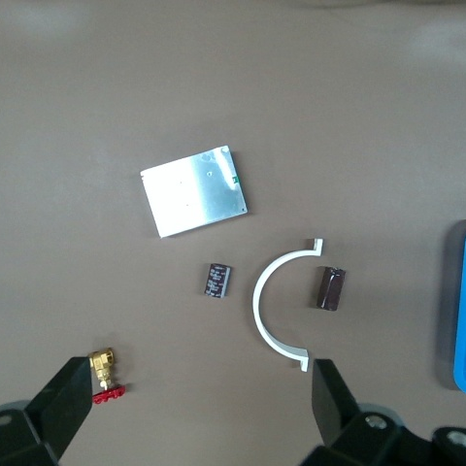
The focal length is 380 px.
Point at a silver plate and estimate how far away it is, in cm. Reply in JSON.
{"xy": [195, 189], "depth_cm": 53.1}
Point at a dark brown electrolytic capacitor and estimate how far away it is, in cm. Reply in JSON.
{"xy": [333, 279], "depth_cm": 54.5}
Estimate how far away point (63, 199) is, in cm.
57.5
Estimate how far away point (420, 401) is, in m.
0.581
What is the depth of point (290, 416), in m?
0.587
